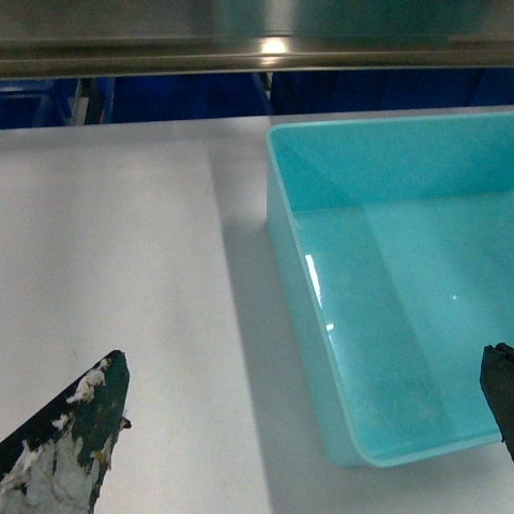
How far are you from the turquoise bin? Measure from the fingertips. Answer in mm.
340 mm

